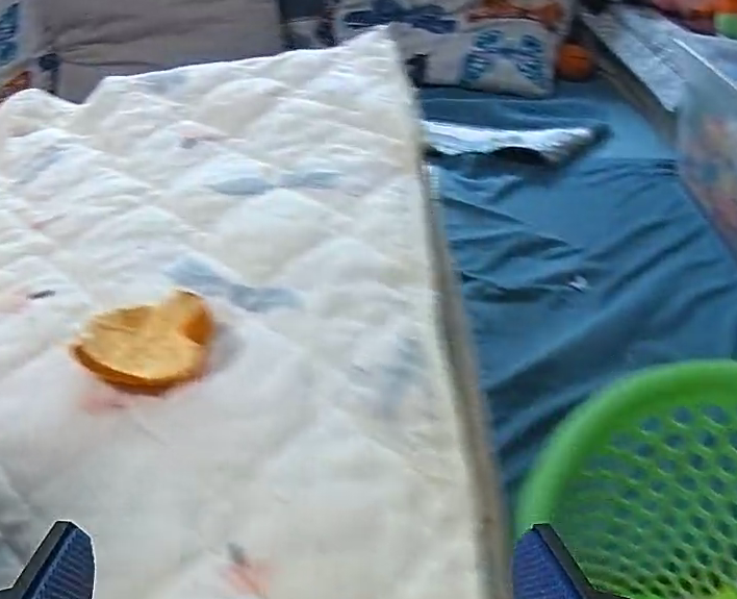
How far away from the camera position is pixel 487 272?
2.724ft

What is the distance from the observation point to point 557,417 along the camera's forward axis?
2.148 ft

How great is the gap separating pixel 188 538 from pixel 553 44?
1.421m

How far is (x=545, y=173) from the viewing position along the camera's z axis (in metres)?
1.018

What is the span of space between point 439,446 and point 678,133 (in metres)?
1.076

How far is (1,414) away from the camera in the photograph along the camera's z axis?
266 millimetres

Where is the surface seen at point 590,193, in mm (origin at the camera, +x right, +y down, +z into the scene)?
(353, -172, 970)

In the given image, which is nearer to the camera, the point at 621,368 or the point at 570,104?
the point at 621,368

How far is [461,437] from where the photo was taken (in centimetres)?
25.4

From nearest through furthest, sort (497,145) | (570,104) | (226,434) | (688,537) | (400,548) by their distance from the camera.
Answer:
1. (400,548)
2. (226,434)
3. (688,537)
4. (497,145)
5. (570,104)

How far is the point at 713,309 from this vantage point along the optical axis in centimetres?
75.4

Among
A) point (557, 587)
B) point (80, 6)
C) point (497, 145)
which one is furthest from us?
point (80, 6)

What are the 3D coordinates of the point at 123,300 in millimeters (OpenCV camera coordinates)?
(-129, -1, 324)

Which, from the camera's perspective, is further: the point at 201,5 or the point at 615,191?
the point at 201,5

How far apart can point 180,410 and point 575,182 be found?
874 mm

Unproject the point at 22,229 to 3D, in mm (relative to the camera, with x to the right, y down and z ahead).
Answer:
(-235, -53, 394)

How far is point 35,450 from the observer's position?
250 mm

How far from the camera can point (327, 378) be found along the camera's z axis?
27.7cm

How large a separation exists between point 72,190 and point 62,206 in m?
0.024

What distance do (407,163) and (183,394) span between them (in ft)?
0.743

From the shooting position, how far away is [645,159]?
1.068 m

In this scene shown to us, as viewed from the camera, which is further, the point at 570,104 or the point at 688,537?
the point at 570,104

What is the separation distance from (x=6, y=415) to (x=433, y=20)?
1341mm
